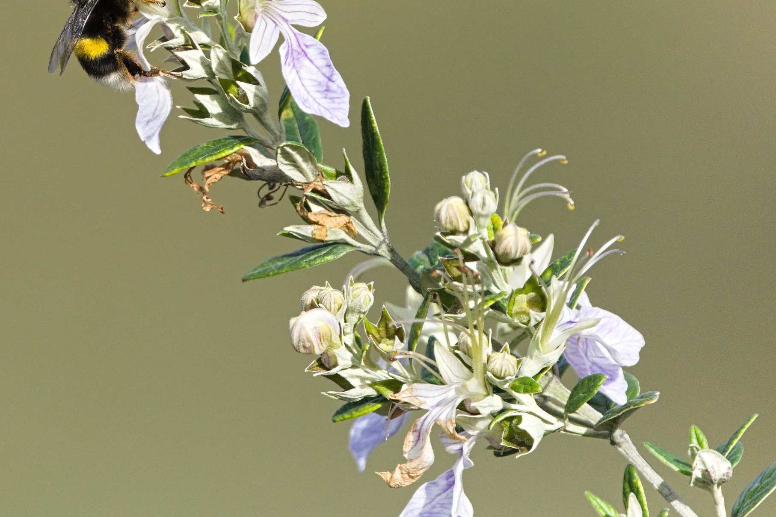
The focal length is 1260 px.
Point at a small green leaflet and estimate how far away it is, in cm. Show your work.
Position in the image: (374, 160)
Endpoints: (365, 98), (382, 220)
Apparent span = √((382 - 365)² + (220 - 98)²) = 123 px
Actual span ≈ 1.7 cm
Depth = focal length × actual span / apparent span = 1260 × 1.7 / 123 = 17.4 cm
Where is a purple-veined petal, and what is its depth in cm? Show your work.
Position in the image: (312, 75)
Endpoints: (273, 10), (343, 125)
Apparent span = √((343 - 273)² + (125 - 10)²) = 135 px
Actual span ≈ 1.8 cm
Depth = focal length × actual span / apparent span = 1260 × 1.8 / 135 = 16.8 cm
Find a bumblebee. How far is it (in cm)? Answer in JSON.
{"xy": [104, 23], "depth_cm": 20.6}
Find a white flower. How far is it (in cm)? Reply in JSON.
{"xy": [295, 45], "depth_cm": 17.1}
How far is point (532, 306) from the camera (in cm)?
16.4
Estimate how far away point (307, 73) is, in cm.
16.8
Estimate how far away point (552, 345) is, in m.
0.164
